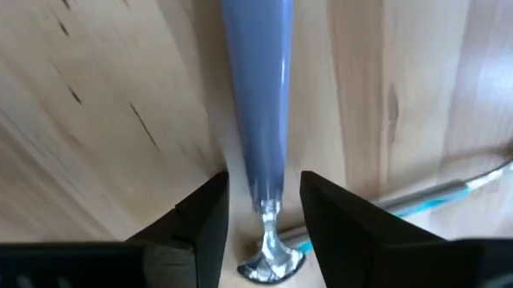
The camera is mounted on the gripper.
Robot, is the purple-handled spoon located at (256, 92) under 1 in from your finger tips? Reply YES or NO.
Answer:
NO
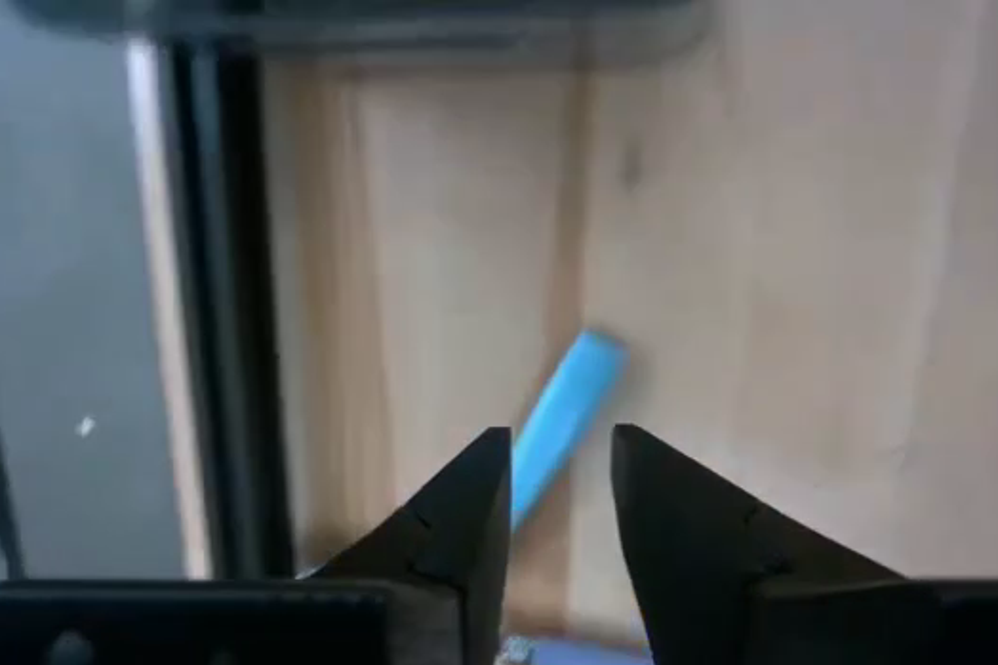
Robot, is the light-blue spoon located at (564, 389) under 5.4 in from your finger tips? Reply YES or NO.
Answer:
YES
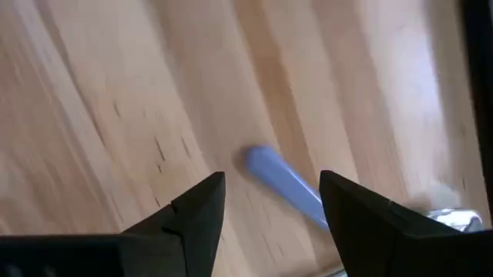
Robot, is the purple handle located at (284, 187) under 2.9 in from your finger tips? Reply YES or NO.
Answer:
YES
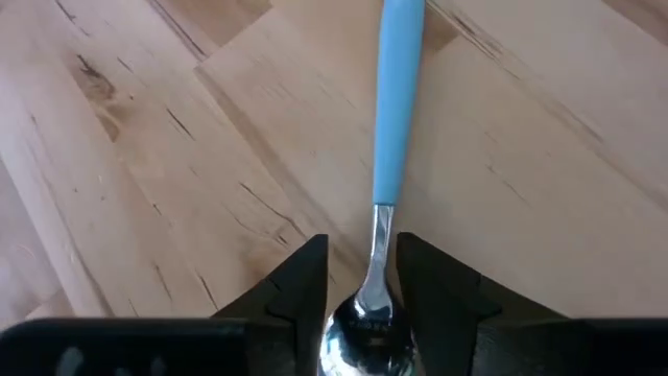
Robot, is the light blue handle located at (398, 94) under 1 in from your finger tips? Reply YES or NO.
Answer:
NO
